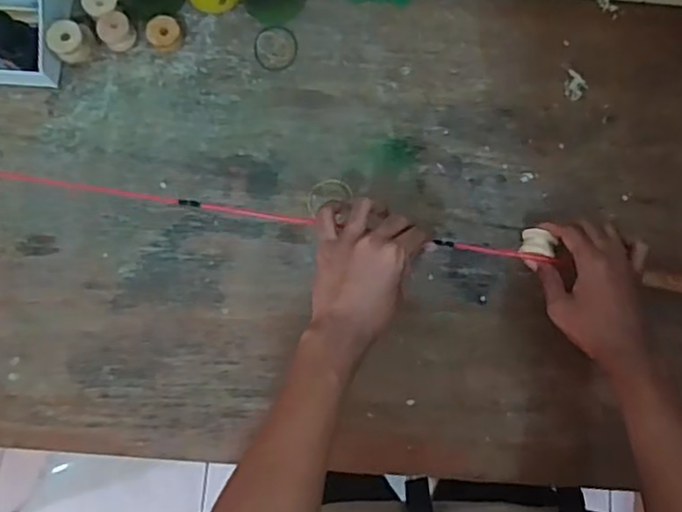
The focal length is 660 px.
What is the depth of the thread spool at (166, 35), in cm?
67.4
